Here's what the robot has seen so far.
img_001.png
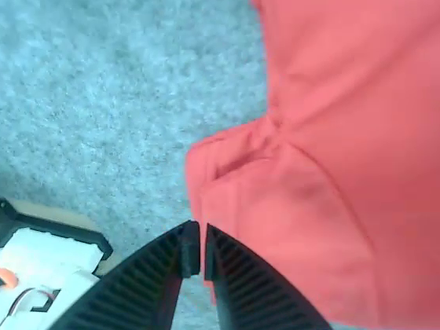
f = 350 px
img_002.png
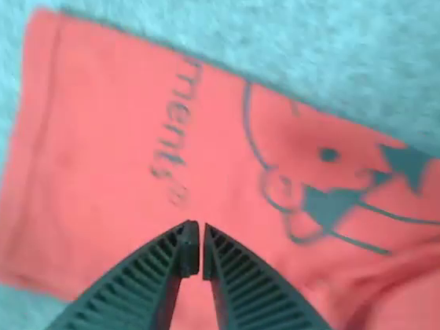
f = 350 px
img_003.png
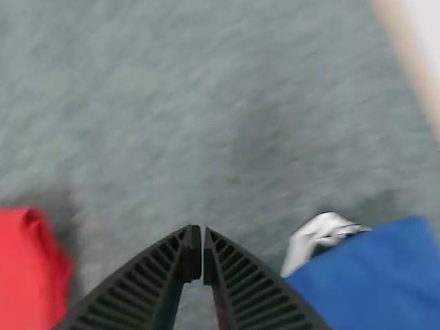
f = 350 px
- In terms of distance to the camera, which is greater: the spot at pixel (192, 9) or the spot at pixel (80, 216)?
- the spot at pixel (192, 9)
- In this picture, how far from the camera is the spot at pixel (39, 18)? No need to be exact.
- 35 cm
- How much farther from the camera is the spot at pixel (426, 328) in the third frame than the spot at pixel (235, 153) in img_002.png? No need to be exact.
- 7 cm
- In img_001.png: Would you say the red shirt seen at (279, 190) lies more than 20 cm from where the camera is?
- no
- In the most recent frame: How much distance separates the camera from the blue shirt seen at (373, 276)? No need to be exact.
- 28 cm
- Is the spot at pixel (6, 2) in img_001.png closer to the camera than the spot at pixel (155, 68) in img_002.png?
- yes
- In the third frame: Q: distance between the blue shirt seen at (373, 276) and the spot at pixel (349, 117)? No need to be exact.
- 17 cm
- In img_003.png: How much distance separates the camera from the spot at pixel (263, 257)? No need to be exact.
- 33 cm
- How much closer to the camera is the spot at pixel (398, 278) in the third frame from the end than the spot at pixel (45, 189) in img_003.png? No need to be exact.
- 13 cm
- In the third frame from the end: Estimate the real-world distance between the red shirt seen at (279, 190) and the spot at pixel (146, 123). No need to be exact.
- 7 cm
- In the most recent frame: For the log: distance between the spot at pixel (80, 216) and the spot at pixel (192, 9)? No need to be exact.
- 24 cm
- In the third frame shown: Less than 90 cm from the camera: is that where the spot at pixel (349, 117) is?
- yes
